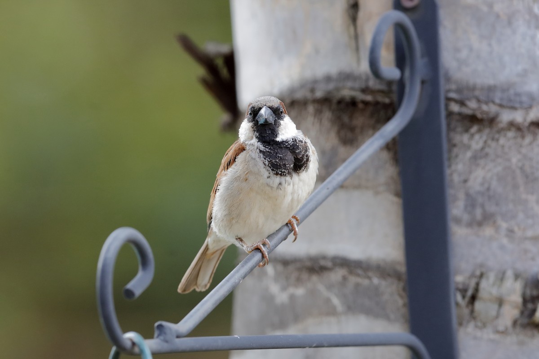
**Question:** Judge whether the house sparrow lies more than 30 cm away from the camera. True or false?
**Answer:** true

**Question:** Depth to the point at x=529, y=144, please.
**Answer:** roughly 54 cm

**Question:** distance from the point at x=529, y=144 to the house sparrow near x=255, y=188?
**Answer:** roughly 16 cm

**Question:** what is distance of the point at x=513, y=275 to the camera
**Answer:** roughly 53 cm

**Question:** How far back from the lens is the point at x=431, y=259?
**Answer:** roughly 54 cm

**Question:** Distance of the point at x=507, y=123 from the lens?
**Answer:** roughly 54 cm

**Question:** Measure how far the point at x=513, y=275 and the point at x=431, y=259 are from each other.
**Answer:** roughly 4 cm

